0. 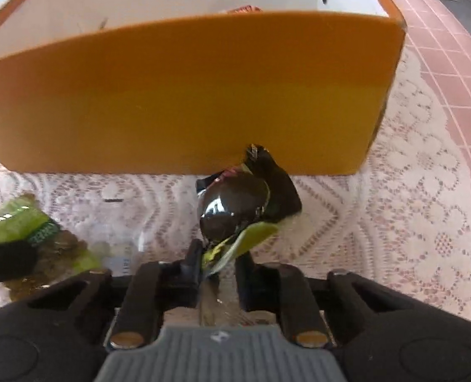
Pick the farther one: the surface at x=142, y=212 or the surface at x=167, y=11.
The surface at x=167, y=11

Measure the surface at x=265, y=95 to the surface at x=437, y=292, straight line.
Approximately 15.4 centimetres

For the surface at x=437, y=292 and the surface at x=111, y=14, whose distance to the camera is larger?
The surface at x=111, y=14

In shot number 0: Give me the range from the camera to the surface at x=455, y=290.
Approximately 15.4 centimetres

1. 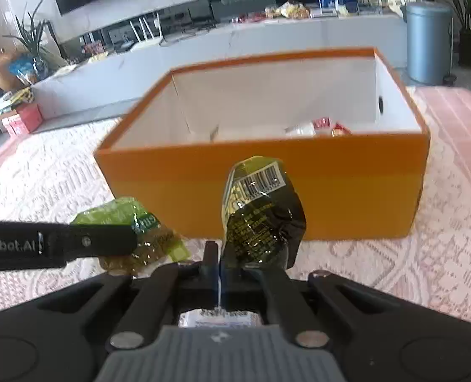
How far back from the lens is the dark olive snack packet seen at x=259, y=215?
Approximately 13.9 centimetres

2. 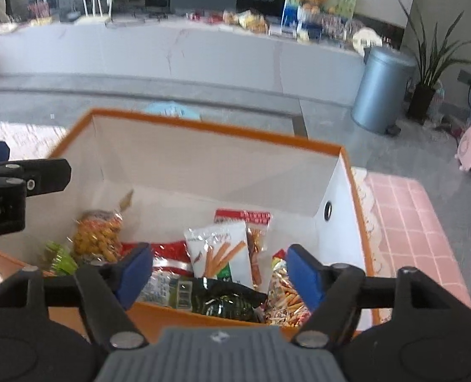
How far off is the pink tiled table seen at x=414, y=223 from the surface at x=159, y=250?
Approximately 36.4 centimetres

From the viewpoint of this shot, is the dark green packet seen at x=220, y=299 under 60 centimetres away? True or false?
True

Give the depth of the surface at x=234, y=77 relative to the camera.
Approximately 155.6 centimetres

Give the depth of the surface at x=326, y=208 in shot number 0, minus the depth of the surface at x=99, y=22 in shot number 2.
-119.5 centimetres

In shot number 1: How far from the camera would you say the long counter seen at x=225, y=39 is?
Approximately 154.1 centimetres

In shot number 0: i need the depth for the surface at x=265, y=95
Approximately 14.6 centimetres

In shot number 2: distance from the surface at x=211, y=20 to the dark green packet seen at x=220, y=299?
Approximately 164.5 centimetres

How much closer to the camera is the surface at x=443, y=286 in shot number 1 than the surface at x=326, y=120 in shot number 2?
125.2 centimetres

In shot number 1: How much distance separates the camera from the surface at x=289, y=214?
Approximately 14.0 centimetres

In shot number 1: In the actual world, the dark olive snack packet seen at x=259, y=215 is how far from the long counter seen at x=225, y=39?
Approximately 162.5 centimetres

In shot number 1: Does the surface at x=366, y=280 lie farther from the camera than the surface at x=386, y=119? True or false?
False

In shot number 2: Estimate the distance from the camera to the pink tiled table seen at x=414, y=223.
Approximately 42.2 centimetres

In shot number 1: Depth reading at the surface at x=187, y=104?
Approximately 45.4 centimetres

